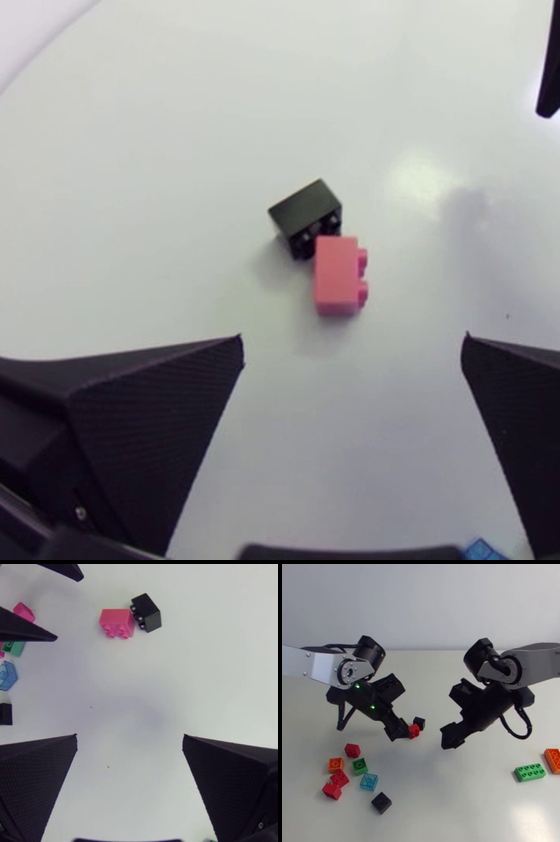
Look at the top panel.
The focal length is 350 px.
est. distance point (500,123) to the red brick seen at (339,275): 7 inches
est. distance point (77,167) to point (64,285): 4 inches
est. distance point (314,433) to point (255,512): 2 inches
est. distance point (419,285) to point (436,498): 5 inches
